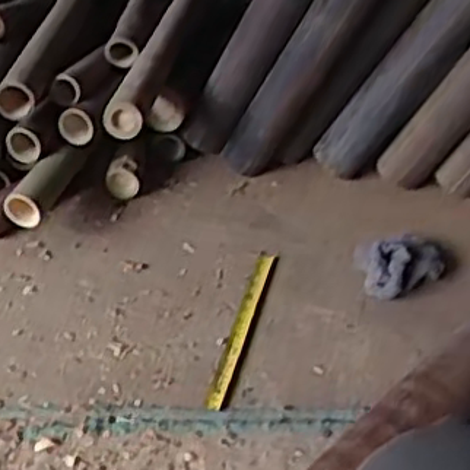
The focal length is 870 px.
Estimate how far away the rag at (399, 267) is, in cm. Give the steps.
Opposite edges: (355, 265), (446, 265)
True size ≈ 12.4 cm
Size in pixels = 446 − 355 = 91 px
Distance = focal length × true size ÷ size in pixels = 870 × 12.4 ÷ 91 = 118.5 cm
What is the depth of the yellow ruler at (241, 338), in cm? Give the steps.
Opposite edges: (269, 254), (211, 409)
True size ≈ 21.4 cm
Size in pixels = √((269 − 211)² + (409 − 254)²) = 165 px
Distance = focal length × true size ÷ size in pixels = 870 × 21.4 ÷ 165 = 112.8 cm
